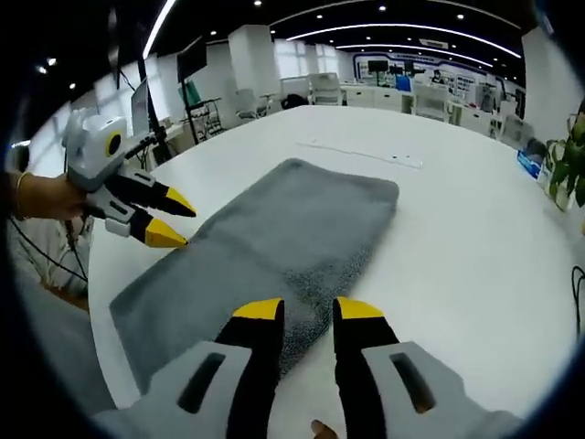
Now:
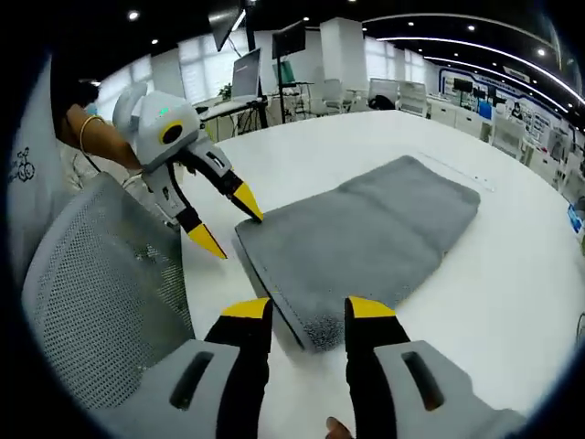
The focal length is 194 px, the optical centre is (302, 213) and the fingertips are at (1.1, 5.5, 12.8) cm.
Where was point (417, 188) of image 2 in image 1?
[306, 198]
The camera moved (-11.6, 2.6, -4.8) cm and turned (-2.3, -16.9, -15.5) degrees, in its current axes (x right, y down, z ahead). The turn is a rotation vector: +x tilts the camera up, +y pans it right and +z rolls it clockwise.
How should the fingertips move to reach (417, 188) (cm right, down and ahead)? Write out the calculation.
Same point in image 1: (306, 198)
Lens distortion: too large to triangulate
Depth: about 28.2 cm
Right of the camera: about 19.3 cm
Down from the camera: about -4.2 cm
Offset = (right, down, depth) - fingertips = (19.3, -4.2, 28.2) - (1.1, 5.5, 12.8) = (18.2, -9.7, 15.4) cm
Would closing now pinch that exact spot? no
